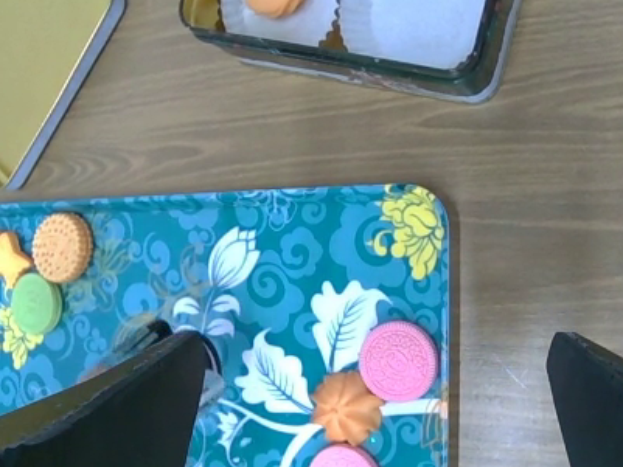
For this image, determine the depth of pixel (511, 117). In mm, please. -> 316 millimeters
depth of pixel (198, 214)
In mm, please. -> 398 millimeters
Seen from the camera, which is farther off, pixel (271, 233) or pixel (600, 50)? -> pixel (271, 233)
Tell me if pixel (368, 20) is beyond 400 millimeters from the camera. Yes or no? -> no
